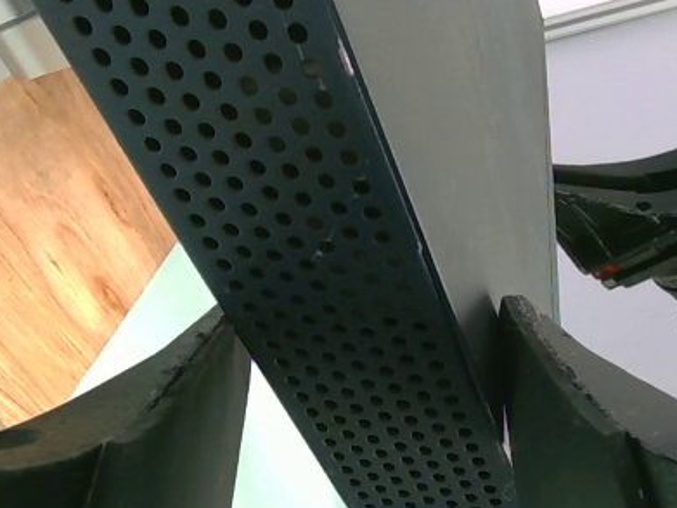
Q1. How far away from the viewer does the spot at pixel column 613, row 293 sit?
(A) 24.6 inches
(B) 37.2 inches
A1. B

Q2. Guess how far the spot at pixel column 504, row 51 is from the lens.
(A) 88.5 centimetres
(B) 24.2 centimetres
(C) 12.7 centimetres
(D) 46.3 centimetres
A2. B

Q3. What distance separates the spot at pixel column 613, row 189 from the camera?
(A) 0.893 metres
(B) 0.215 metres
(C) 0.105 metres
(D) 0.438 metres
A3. D

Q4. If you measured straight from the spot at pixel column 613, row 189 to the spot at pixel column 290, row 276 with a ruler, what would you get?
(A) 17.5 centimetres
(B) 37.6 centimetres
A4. B

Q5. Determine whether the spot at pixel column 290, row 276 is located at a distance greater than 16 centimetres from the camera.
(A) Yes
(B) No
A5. B

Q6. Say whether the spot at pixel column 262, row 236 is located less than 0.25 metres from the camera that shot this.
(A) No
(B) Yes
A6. B

